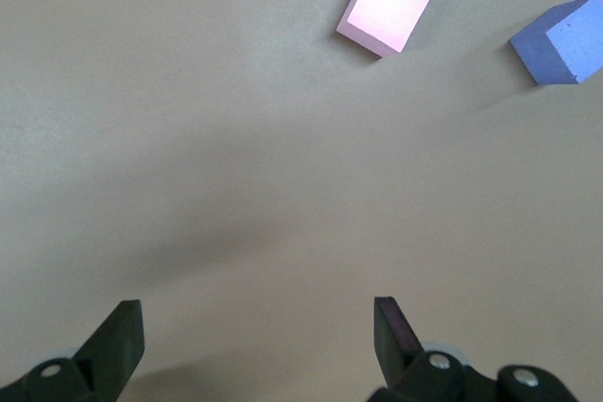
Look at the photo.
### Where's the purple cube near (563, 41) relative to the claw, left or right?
right

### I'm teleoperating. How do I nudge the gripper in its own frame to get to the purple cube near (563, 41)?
27.4 centimeters to the right; 14.7 centimeters up; 21.8 centimeters forward

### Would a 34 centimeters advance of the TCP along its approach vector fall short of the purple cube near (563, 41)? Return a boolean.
false

